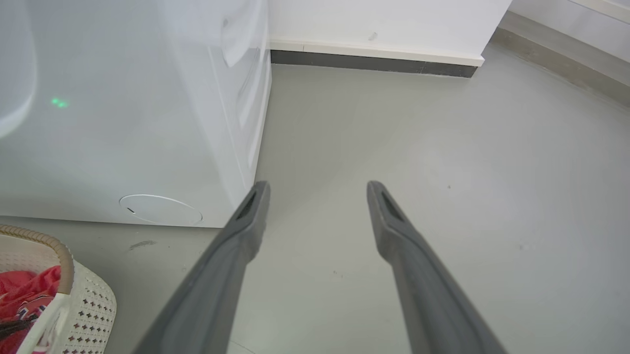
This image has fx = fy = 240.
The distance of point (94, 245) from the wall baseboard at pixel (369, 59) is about 84 centimeters.
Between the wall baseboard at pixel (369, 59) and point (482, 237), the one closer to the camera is point (482, 237).
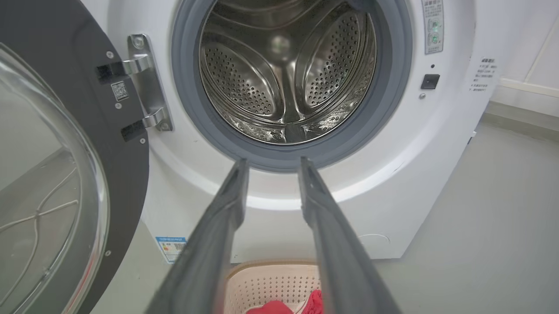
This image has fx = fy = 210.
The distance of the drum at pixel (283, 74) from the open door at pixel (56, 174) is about 59 centimeters.
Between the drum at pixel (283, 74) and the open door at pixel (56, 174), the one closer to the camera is the open door.
